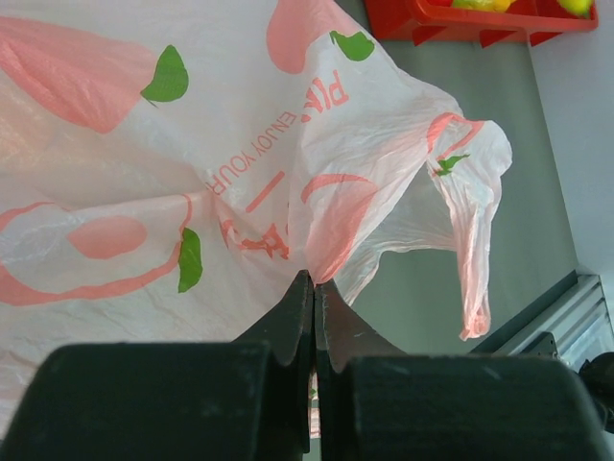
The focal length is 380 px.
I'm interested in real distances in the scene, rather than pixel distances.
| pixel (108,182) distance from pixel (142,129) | 0.04 m |
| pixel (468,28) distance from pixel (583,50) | 0.30 m |
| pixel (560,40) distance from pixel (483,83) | 0.23 m |
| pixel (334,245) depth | 0.13 m |
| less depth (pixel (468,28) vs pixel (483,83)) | Pixel (468,28) |
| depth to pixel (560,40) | 0.62 m |
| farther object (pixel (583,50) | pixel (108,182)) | Pixel (583,50) |
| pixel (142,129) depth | 0.23 m |
